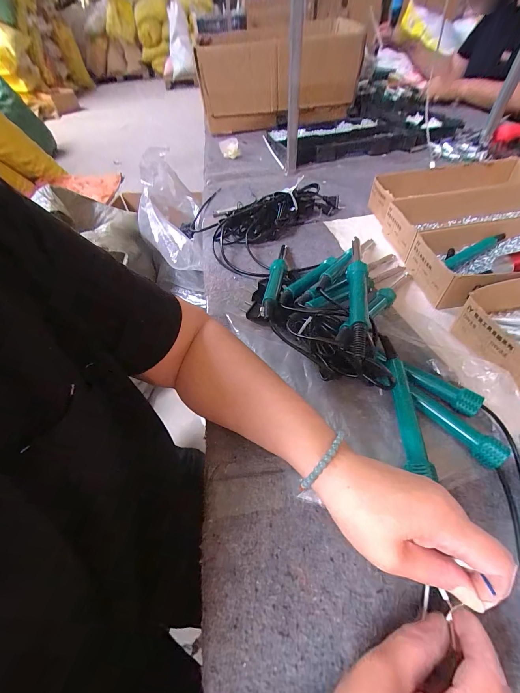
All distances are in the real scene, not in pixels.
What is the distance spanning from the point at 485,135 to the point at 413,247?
543mm

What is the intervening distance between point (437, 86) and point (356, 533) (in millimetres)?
1329

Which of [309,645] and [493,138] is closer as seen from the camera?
[309,645]

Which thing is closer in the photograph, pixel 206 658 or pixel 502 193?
pixel 206 658

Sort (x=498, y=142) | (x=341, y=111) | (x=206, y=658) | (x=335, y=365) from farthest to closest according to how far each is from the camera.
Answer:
(x=341, y=111), (x=498, y=142), (x=335, y=365), (x=206, y=658)

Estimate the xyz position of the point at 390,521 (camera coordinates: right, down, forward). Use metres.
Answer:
(0.080, 0.108, 0.174)

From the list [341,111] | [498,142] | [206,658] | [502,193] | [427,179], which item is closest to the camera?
[206,658]

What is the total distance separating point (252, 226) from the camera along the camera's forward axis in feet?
1.654

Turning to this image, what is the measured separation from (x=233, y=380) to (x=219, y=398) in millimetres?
21

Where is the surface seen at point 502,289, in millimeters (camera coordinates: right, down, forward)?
(292, -69, 342)

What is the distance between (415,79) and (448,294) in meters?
2.558

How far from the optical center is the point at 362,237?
20.42 inches

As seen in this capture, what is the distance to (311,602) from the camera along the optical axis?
206 mm

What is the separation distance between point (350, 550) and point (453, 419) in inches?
6.22

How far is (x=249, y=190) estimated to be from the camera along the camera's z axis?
0.644 metres

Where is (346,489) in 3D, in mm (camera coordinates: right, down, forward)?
(59, 98, 194)

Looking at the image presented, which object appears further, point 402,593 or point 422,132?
point 422,132

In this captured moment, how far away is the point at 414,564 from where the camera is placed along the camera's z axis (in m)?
0.170

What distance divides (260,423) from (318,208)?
0.490m

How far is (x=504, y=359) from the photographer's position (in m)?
0.293

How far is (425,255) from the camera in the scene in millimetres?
395

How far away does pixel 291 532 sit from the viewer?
9.24 inches

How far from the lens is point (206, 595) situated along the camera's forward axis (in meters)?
0.212
